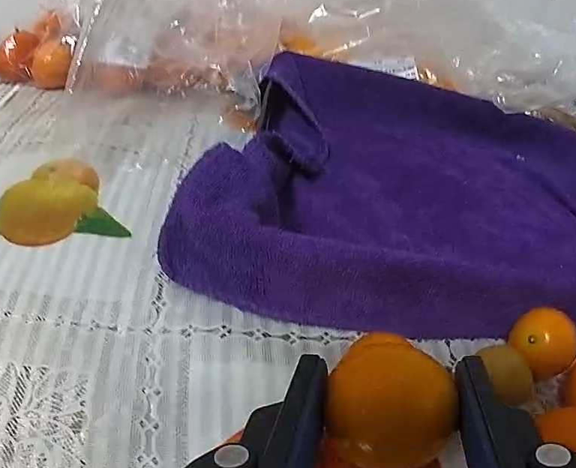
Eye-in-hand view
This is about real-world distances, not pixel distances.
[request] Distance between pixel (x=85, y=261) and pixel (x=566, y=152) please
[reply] It's about 36.8 centimeters.
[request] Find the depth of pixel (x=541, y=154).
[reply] Roughly 34.2 centimeters from the viewpoint.
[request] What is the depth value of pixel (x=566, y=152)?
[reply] 34.0 centimeters or so.
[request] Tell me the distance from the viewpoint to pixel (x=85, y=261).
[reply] It's about 19.1 centimeters away.
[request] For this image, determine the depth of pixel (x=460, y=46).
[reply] That's 35.7 centimeters.
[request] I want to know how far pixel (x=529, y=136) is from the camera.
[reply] That's 34.1 centimeters.
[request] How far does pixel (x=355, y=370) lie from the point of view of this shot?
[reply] Roughly 10.4 centimeters from the viewpoint.
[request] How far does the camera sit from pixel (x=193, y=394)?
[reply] Close to 15.4 centimeters.
